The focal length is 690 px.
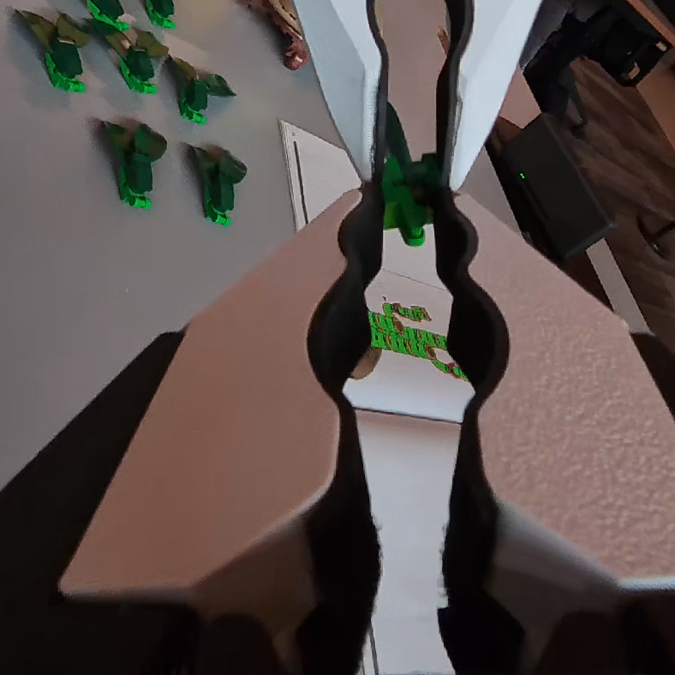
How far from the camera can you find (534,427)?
0.261ft

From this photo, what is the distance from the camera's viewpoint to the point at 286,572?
0.073 metres

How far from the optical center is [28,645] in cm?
6.7

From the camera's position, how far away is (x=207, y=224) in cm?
35.0

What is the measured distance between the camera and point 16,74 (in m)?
0.319

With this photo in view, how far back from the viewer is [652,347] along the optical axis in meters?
0.088
